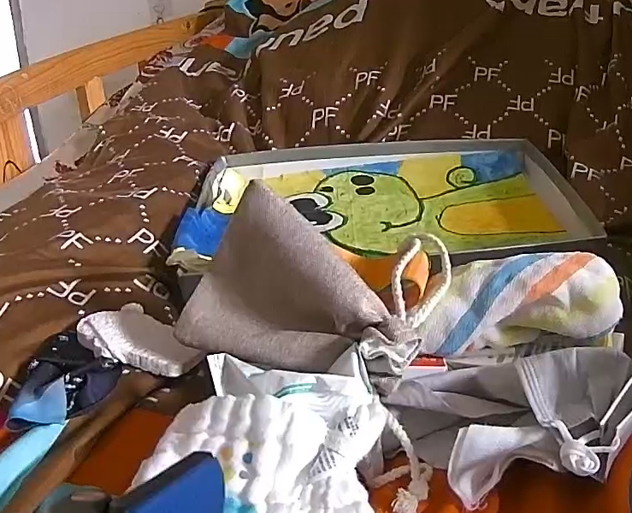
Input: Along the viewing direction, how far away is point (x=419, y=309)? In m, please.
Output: About 0.355 meters.
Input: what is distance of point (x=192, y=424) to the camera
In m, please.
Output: About 0.309 meters.
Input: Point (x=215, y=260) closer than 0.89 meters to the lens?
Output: Yes.
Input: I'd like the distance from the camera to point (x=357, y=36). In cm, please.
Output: About 85.4 centimeters.
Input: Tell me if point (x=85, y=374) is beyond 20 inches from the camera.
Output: No.
